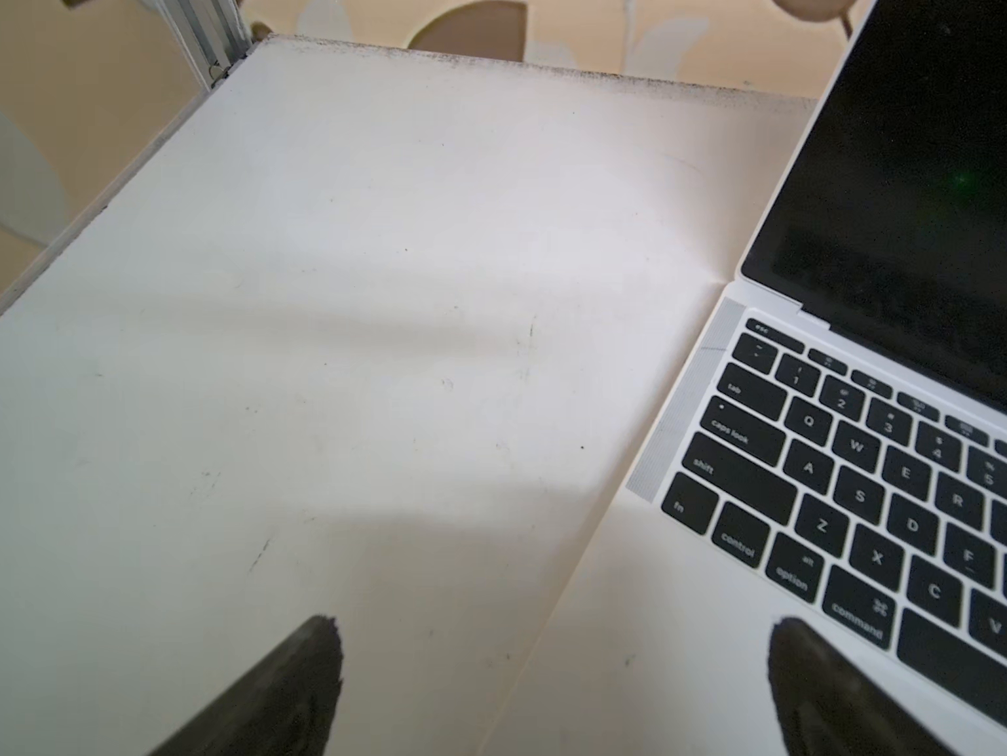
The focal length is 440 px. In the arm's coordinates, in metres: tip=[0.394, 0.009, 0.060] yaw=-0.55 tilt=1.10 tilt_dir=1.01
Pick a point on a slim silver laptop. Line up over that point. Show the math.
Slim silver laptop: at (911, 471)
Spot straight below the gripper: (556, 665)
Gap right in the picture ≈ 0.134 m
Gap up in the picture ≈ 0.059 m
Picture right, in the arm's axes = (cos(yaw), sin(yaw)) = (cos(-0.55), sin(-0.55)) = (0.853, -0.523)
Picture up, in the arm's axes = (-sin(yaw), cos(yaw)) = (0.523, 0.853)
Move = gap right * picture right + gap up * picture up = 0.134 * (0.853, -0.523) + 0.059 * (0.523, 0.853) = (0.145, -0.020) m
Goal = tip + move = (0.394, 0.009) + (0.145, -0.020) = (0.539, -0.011) m
Distance to move = sqrt(0.145^2 + (-0.020)^2) = 0.146 m
Lined up already (within 0.02 m)? 0.146 >= 0.02, so no
